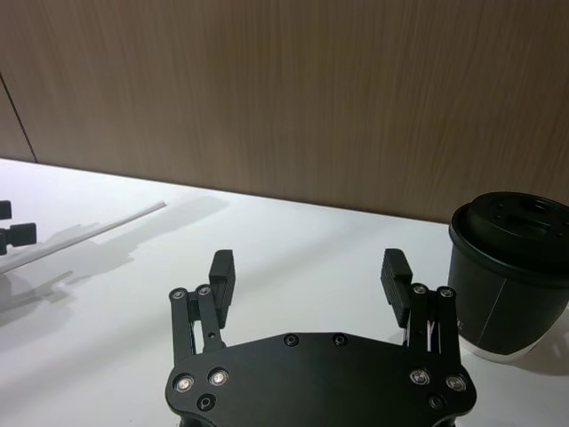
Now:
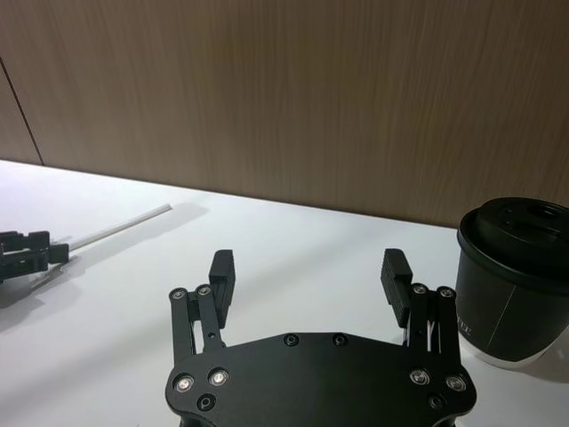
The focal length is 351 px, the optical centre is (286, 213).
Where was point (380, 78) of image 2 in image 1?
[373, 74]
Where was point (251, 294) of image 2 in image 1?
[245, 290]
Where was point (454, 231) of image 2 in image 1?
[446, 226]
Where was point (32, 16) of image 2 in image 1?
[23, 12]
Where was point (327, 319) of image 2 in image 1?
[321, 315]
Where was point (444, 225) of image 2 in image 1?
[436, 221]
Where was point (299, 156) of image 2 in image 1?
[293, 152]
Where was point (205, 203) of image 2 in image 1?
[200, 200]
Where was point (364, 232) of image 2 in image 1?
[359, 228]
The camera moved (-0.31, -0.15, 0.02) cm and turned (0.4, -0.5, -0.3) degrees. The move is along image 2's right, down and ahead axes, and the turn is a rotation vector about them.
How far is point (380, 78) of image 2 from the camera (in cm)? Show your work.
Match in image 1: (373, 74)
Lens distortion: small
With the camera's turn undone = (373, 74) rotated by (-0.4, 0.5, 0.3) degrees = (377, 77)
Shift in x = 377 - 380 = -3 px, too small to triangulate
Estimated depth ≈ 35.5 cm
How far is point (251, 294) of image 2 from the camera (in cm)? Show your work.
Match in image 1: (245, 290)
Lens distortion: small
With the camera's turn undone = (245, 290) rotated by (-0.4, 0.5, 0.3) degrees = (248, 292)
Shift in x = 248 - 251 = -3 px, too small to triangulate
Estimated depth ≈ 33.4 cm
